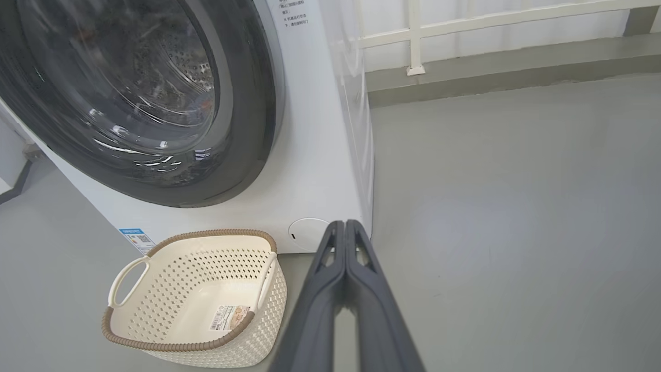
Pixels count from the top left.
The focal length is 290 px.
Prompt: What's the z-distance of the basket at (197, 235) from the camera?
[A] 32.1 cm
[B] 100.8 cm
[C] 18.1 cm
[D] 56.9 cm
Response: D

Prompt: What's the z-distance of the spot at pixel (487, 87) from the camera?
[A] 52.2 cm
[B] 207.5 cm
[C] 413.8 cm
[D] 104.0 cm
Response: D

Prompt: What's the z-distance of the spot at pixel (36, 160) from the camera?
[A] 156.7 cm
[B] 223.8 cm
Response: A

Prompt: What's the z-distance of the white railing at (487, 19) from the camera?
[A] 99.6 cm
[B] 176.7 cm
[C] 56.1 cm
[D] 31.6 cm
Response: A

